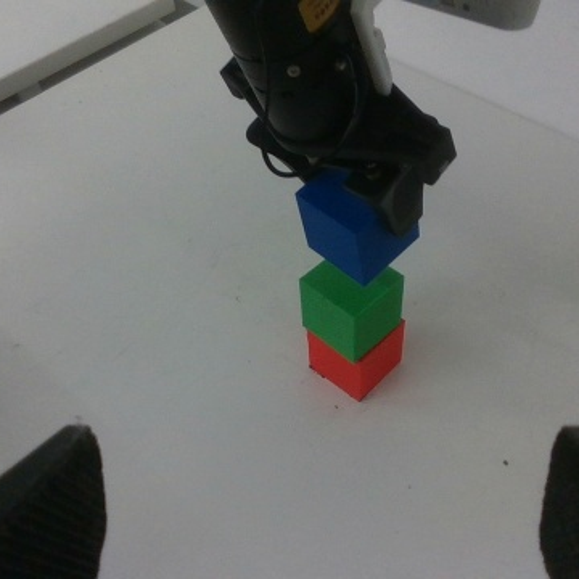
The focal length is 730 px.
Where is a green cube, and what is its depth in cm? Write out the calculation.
Position in the image: (349, 311)
Edge pixels: (302, 307), (401, 317)
Size in pixels = √((401 − 302)² + (317 − 307)²) = 100 px
True size ≈ 6.8 cm
Depth = focal length × true size ÷ size in pixels = 730 × 6.8 ÷ 100 = 49.6 cm
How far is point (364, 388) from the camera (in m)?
0.523
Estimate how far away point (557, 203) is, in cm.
66.5
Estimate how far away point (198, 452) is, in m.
0.508
